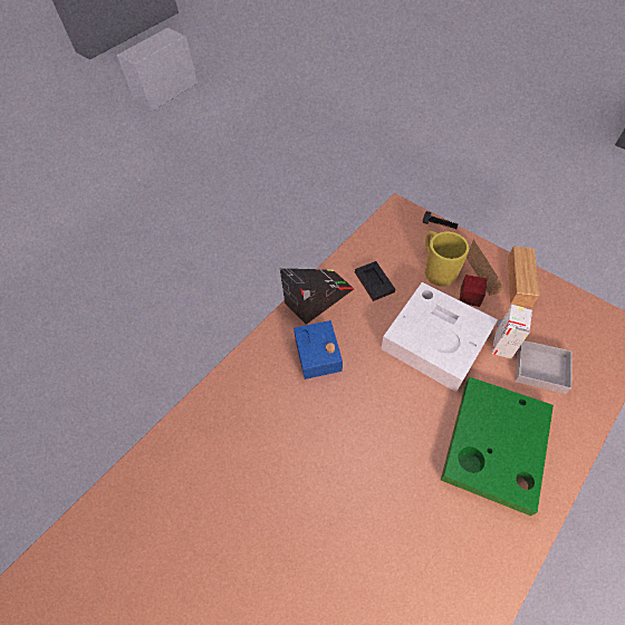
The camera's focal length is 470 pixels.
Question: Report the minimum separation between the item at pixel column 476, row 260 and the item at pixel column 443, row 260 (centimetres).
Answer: 3

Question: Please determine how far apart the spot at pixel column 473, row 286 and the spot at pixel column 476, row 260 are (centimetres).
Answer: 8

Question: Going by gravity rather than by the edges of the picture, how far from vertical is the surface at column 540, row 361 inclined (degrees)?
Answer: 90

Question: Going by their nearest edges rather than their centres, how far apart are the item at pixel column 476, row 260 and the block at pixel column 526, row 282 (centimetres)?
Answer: 1

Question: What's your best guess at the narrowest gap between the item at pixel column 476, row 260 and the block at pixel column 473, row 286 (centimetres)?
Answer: 1

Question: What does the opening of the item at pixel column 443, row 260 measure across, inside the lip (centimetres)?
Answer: 7

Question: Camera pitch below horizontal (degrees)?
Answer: 57

